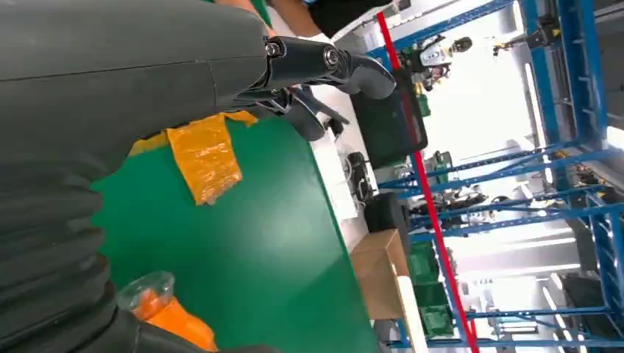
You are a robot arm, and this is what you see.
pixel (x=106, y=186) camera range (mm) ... 329
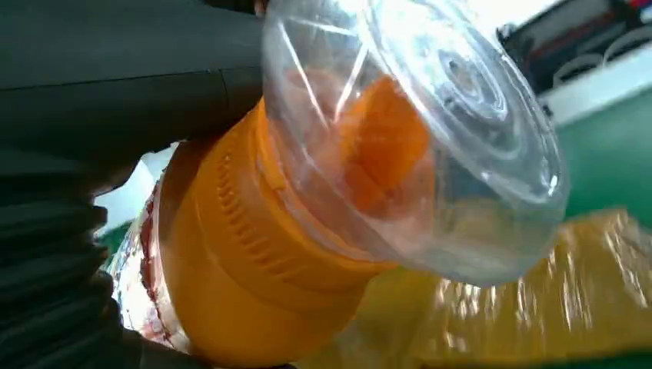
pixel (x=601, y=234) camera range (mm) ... 181
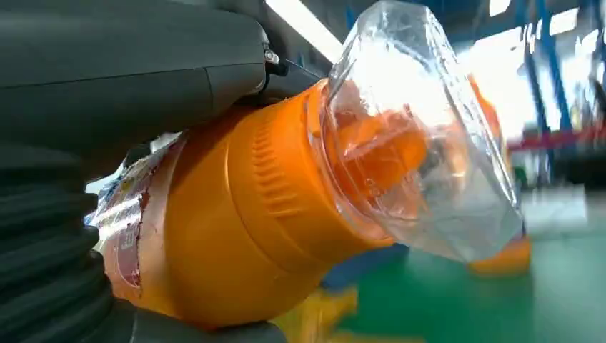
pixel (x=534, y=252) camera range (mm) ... 425
